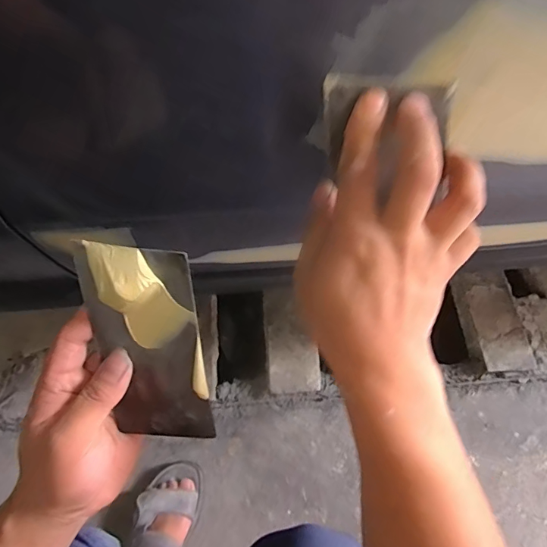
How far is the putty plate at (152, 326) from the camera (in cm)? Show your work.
Edges: (129, 246), (160, 435)
Real size ≈ 12.0 cm
Size in the image = √((160 − 129)² + (435 − 246)²) = 192 px
Focal length ≈ 440 px
Depth = focal length × real size / size in the image = 440 × 12.0 / 192 = 27.5 cm
